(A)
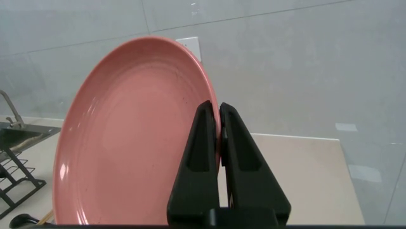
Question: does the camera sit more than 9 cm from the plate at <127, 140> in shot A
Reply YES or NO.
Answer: YES

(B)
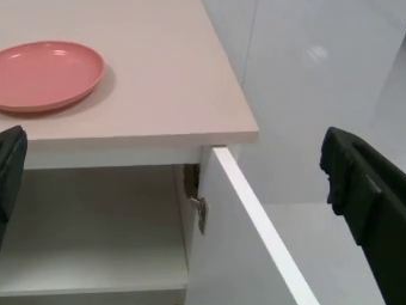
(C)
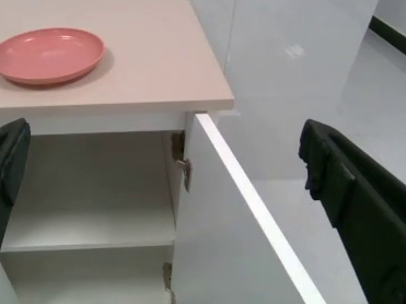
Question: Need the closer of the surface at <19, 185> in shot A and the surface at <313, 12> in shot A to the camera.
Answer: the surface at <313, 12> in shot A

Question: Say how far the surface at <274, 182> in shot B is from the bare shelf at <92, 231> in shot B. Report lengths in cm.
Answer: 82.4 cm

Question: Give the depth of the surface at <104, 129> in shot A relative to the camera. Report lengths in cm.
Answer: 18.4 cm

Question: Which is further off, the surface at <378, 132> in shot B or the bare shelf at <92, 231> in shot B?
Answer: the surface at <378, 132> in shot B

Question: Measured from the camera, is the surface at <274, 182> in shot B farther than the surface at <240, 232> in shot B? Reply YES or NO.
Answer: YES

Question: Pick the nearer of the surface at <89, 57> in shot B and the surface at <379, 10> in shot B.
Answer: the surface at <89, 57> in shot B

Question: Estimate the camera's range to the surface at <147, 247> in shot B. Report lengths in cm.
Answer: 73.3 cm

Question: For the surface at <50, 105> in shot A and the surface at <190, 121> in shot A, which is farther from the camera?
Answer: the surface at <50, 105> in shot A

